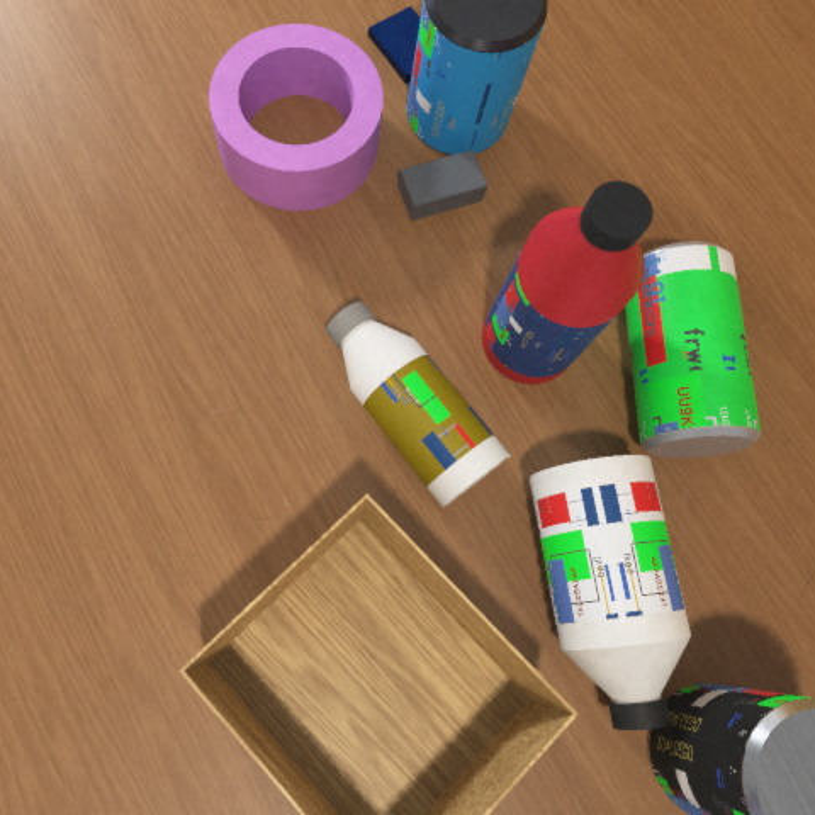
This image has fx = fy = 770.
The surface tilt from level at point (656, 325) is 55 degrees.
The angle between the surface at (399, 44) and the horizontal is 0 degrees.
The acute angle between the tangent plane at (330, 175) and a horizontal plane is 90 degrees.
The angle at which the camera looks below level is 73 degrees.
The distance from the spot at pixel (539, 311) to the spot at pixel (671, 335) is 99 millimeters.
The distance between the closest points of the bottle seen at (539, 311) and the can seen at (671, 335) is 25 millimeters.
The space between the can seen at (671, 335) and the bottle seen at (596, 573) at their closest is 12 millimeters.
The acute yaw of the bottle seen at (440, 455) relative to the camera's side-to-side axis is 52 degrees.
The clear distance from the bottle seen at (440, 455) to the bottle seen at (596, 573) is 17 millimeters.
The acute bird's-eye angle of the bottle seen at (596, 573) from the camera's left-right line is 82 degrees.
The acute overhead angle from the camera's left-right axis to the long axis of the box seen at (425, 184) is 20 degrees.
